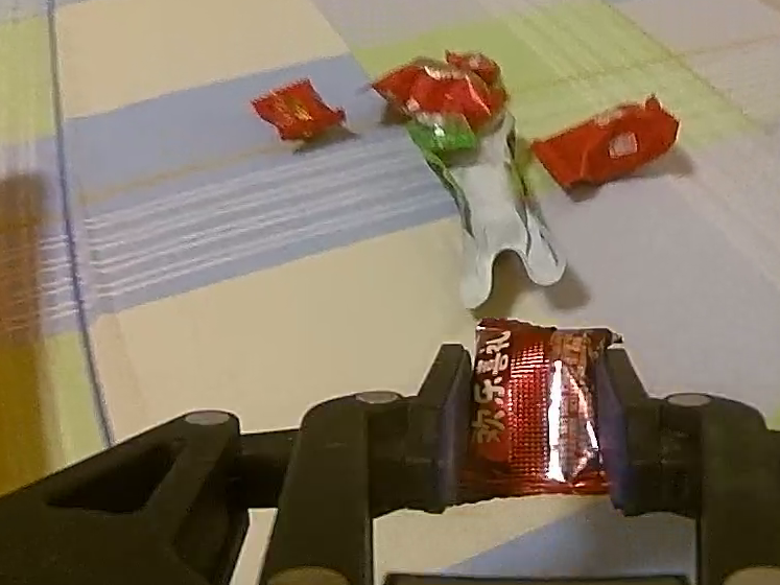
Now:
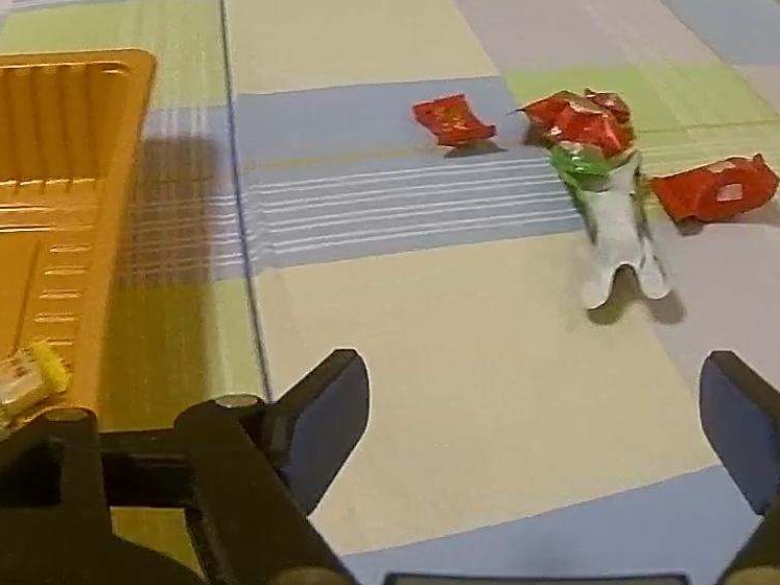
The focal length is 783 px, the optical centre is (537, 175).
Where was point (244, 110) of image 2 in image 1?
[75, 136]
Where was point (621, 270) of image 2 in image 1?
[502, 256]
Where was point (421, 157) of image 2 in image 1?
[266, 158]
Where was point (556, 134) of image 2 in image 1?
[413, 107]
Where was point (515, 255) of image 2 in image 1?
[379, 256]
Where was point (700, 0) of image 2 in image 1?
out of view
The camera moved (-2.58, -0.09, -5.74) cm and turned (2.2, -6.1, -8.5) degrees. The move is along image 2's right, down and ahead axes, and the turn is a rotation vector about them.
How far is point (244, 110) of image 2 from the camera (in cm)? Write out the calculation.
Same point in image 1: (75, 136)
Lens distortion: too large to triangulate
Depth by eye ≈ 44.5 cm
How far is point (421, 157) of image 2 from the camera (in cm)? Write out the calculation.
Same point in image 1: (266, 158)
Lens distortion: too large to triangulate
Depth by eye ≈ 43.4 cm
